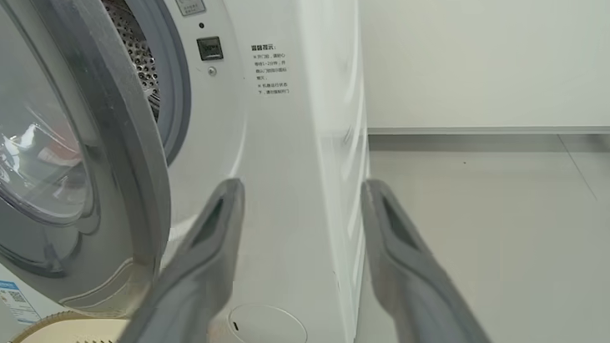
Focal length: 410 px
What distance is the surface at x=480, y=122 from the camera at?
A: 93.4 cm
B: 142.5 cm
A
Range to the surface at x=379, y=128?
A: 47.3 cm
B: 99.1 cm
B
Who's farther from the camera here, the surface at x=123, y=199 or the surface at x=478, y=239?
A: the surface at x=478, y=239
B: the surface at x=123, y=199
A
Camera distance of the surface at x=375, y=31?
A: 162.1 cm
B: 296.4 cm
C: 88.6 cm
C
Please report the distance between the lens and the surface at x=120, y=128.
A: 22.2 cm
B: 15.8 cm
A
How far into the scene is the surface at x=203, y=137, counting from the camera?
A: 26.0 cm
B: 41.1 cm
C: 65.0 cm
B
